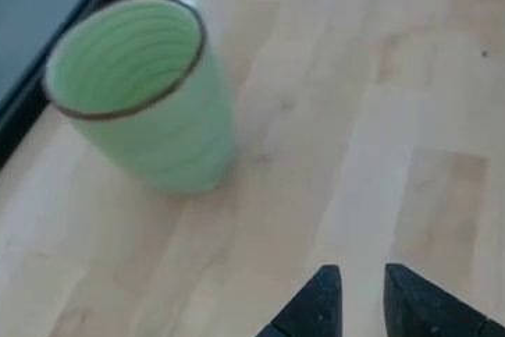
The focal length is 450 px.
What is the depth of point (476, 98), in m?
0.32
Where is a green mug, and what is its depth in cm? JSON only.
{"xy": [135, 88], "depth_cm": 28.5}
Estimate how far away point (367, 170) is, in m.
0.30
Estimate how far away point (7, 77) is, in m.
1.72
